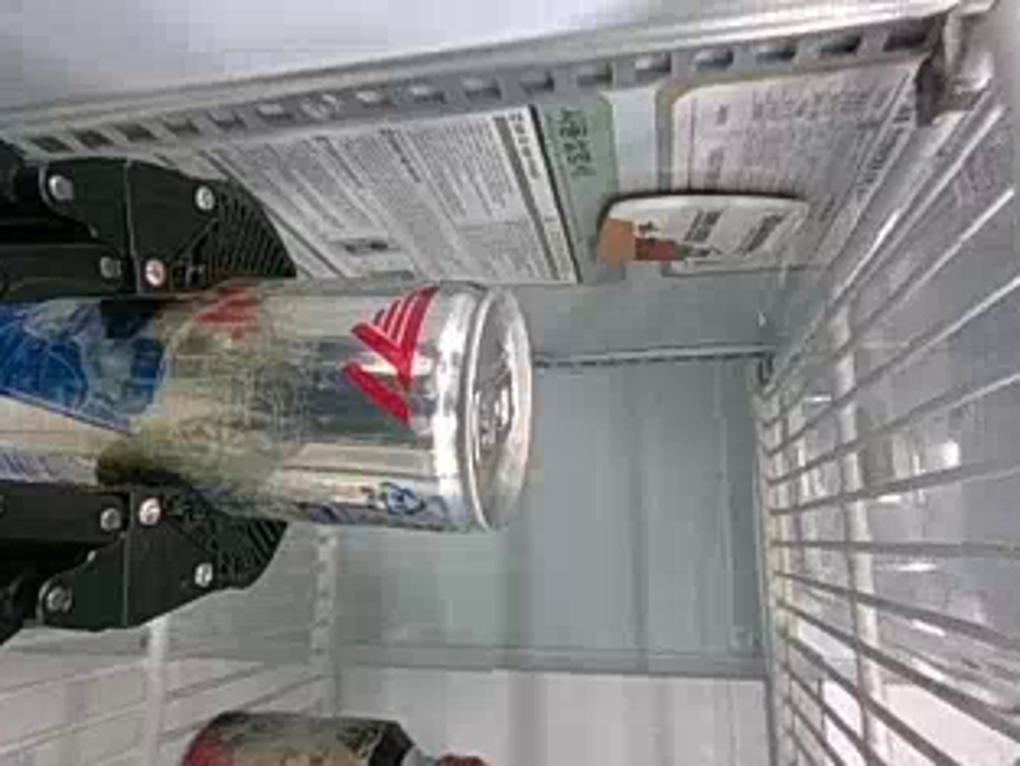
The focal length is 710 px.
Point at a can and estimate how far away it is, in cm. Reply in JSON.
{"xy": [324, 399], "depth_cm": 12.7}
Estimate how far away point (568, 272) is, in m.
0.303
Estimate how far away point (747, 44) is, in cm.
16.2
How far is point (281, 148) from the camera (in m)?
0.209
